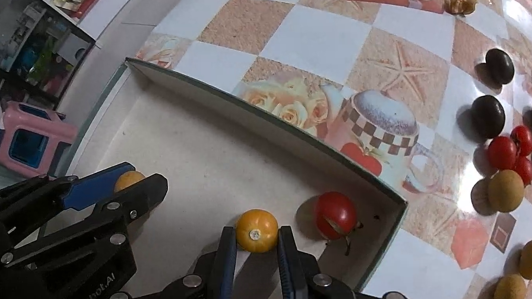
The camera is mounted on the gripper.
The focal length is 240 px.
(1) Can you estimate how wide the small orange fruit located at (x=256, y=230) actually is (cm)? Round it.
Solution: 2 cm.
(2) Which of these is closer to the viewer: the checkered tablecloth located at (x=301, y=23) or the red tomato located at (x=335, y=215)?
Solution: The red tomato.
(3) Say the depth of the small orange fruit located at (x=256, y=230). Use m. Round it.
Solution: 0.12 m.
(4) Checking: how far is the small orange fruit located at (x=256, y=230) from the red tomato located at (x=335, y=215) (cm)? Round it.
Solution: 4 cm.
